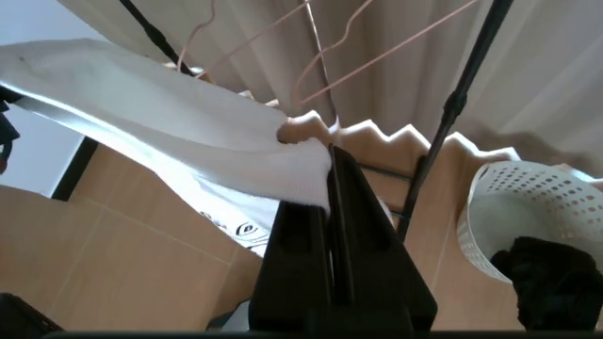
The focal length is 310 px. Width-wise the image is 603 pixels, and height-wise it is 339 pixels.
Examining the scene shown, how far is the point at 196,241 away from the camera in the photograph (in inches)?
58.89

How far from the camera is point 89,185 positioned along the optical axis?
177.9 centimetres

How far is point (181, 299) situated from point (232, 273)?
0.901 feet

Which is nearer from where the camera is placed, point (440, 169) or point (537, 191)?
point (537, 191)

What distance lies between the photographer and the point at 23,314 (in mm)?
491

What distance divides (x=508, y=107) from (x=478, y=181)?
24.3cm

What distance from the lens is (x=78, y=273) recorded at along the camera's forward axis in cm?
159.6

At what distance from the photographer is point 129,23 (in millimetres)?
1388

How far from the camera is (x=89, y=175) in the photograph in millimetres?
1809

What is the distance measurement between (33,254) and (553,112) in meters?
2.462

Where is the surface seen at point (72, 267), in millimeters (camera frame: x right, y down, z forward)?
(-1207, 518, 1620)

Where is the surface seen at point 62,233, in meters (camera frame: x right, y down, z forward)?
(-1.328, 0.351, 1.711)

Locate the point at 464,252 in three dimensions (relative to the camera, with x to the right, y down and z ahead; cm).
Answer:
(62.5, 31.2, 115.6)

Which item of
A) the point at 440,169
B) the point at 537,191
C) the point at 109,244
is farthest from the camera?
the point at 109,244

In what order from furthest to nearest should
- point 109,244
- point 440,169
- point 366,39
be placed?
point 109,244 > point 440,169 > point 366,39

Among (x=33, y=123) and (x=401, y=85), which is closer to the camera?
(x=401, y=85)

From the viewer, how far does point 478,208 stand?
1.187 metres

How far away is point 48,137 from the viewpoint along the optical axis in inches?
66.24

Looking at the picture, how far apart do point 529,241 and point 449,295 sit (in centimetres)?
34.7

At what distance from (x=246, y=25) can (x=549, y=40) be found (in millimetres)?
797

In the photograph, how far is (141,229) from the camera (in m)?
1.596

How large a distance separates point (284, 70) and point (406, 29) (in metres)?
0.496

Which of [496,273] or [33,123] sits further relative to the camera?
[33,123]
